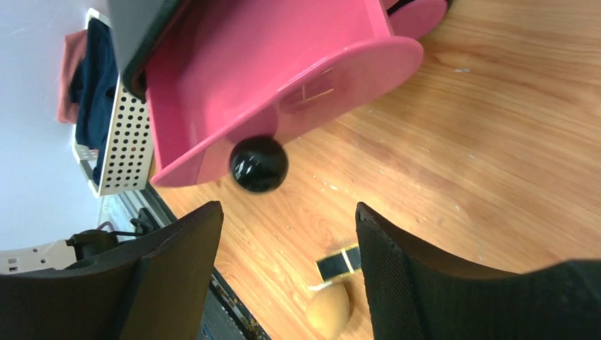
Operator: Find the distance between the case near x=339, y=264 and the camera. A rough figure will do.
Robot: 280 millimeters
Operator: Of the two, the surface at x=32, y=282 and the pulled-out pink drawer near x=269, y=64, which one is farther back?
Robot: the pulled-out pink drawer near x=269, y=64
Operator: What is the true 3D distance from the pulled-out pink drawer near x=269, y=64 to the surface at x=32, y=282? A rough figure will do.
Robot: 162 millimeters
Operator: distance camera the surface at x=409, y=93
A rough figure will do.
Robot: 259 millimeters
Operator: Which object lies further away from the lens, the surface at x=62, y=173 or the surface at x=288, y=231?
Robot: the surface at x=62, y=173
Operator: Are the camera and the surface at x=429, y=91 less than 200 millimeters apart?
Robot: no
